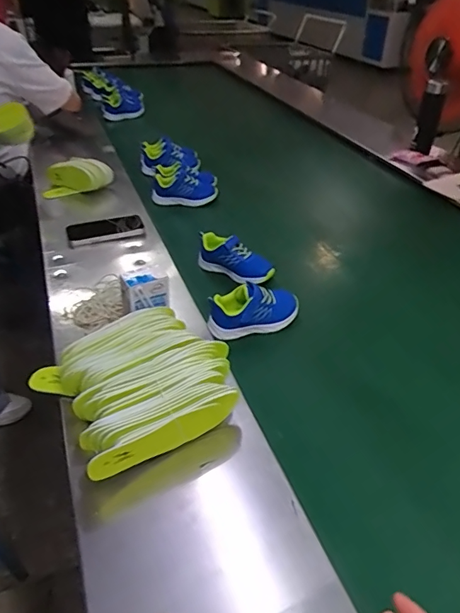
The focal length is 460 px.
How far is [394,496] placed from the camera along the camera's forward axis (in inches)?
30.20

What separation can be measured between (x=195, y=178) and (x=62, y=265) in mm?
453

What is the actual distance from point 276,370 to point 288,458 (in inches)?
6.20

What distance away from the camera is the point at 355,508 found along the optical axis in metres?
0.778

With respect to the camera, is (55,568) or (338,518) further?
(55,568)

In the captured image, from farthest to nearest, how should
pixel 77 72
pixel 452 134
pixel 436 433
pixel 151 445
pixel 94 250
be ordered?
1. pixel 77 72
2. pixel 452 134
3. pixel 94 250
4. pixel 436 433
5. pixel 151 445

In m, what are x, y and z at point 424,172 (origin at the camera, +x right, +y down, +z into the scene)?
(0.596, -0.411, 1.385)

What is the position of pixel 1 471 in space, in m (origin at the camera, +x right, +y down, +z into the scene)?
(-0.651, 0.472, 1.338)

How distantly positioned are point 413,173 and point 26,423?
1446 millimetres

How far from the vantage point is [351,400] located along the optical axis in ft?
2.611

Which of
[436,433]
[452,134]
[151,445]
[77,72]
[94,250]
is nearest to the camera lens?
[151,445]

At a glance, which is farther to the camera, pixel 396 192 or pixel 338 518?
pixel 396 192

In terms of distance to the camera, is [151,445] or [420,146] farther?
[420,146]

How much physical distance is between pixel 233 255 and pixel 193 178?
373 millimetres

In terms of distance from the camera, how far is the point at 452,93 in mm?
1723

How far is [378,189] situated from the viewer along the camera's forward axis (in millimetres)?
1443

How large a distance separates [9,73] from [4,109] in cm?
36.0

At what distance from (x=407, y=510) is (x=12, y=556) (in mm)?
974

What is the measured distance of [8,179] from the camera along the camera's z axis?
4.745 ft

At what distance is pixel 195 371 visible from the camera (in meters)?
0.576

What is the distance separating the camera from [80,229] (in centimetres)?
99.8

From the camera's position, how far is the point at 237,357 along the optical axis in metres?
0.800

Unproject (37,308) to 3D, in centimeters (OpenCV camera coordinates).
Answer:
(-80.4, 1.0, 196.2)
